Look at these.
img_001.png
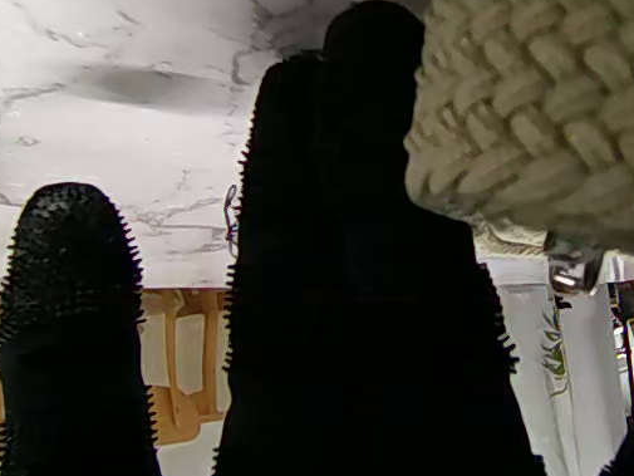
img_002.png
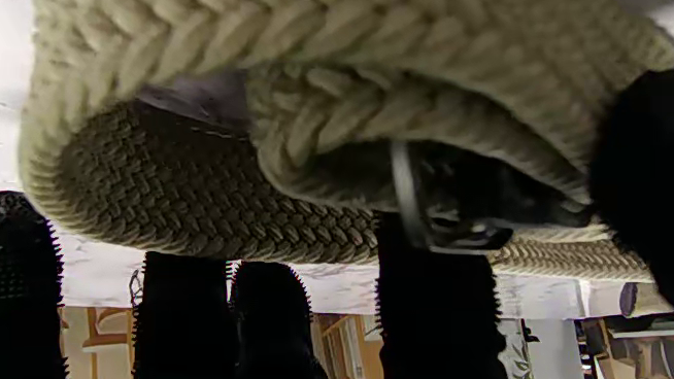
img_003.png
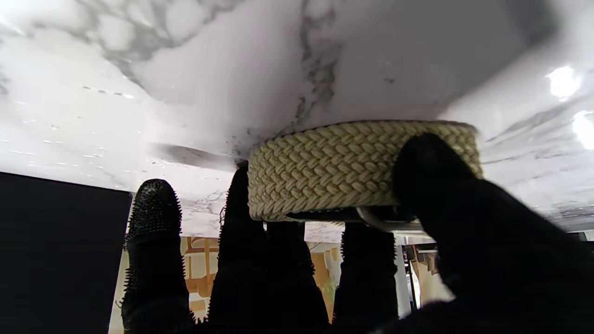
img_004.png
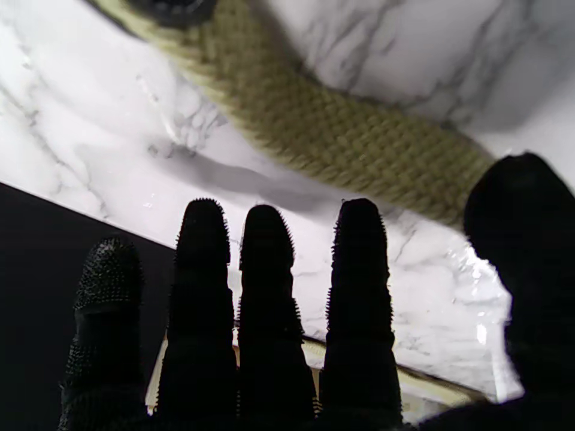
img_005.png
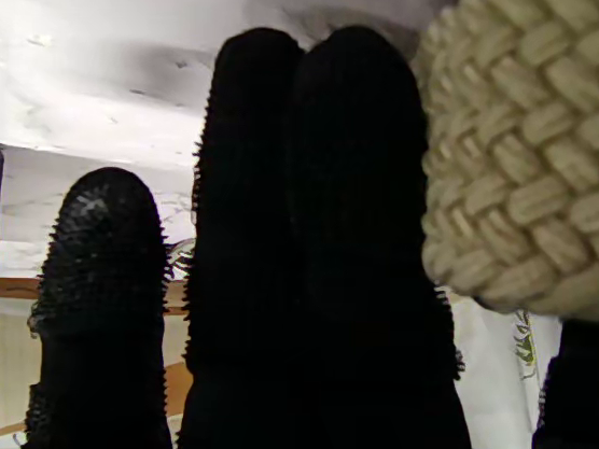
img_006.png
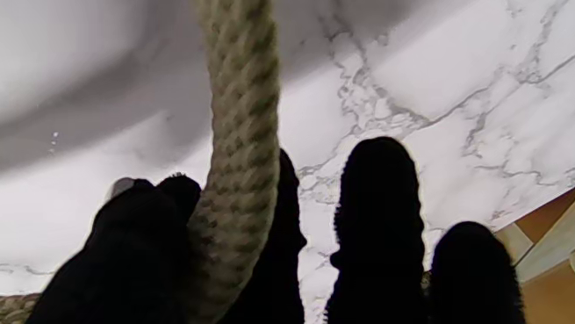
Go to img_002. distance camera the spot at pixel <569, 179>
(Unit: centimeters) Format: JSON {"answer_cm": 8}
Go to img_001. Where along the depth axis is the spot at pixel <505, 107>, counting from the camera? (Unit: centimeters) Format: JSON {"answer_cm": 7}
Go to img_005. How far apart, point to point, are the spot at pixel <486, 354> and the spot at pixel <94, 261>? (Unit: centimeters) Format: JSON {"answer_cm": 131}
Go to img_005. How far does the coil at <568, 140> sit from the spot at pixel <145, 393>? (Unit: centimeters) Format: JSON {"answer_cm": 9}
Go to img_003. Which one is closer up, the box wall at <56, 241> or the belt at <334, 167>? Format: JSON {"answer": "belt"}
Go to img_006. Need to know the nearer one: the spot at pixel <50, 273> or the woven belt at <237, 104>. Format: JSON {"answer": "woven belt at <237, 104>"}
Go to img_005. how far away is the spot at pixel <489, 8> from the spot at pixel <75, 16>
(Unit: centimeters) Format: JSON {"answer_cm": 7}
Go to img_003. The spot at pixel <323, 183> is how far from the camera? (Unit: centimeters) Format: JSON {"answer_cm": 9}
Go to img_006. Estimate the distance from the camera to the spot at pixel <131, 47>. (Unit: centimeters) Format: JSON {"answer_cm": 12}
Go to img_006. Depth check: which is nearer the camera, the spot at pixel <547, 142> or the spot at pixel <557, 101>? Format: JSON {"answer": "spot at pixel <557, 101>"}
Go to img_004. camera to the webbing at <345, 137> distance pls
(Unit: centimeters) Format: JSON {"answer_cm": 10}
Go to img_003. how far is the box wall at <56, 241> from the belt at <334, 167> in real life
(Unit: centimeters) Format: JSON {"answer_cm": 18}
